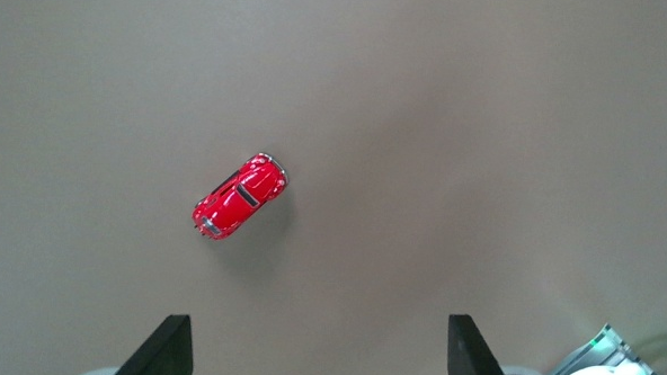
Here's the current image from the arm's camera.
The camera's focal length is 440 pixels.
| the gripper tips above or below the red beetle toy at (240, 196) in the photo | below |
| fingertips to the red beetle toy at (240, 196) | 29.3 cm |
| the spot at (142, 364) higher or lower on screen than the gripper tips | lower |
